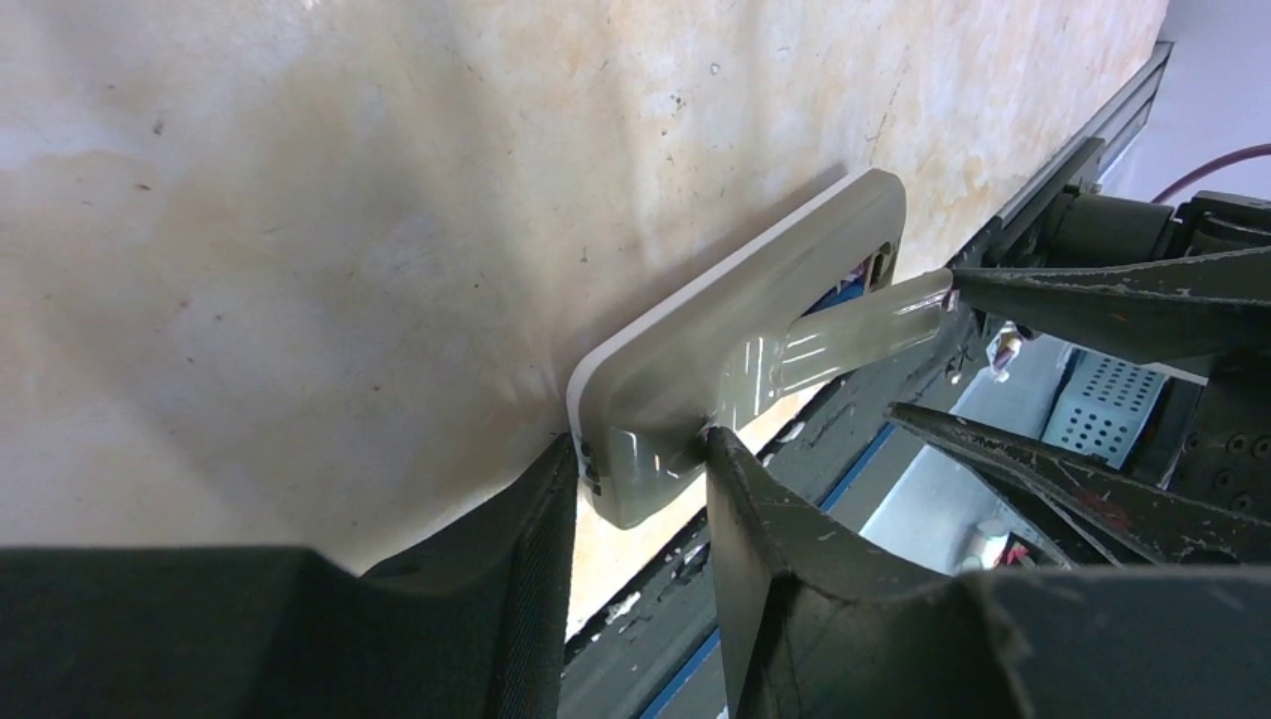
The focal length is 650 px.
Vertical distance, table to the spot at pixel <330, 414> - 0 millimetres
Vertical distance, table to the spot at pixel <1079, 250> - 33 millimetres
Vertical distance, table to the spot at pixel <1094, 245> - 40 millimetres
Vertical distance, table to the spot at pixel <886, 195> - 19 millimetres
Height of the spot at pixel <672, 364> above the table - 18 millimetres
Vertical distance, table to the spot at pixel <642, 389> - 18 millimetres
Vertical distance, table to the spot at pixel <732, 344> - 20 millimetres
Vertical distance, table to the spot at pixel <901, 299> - 36 millimetres
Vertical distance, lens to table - 97 millimetres
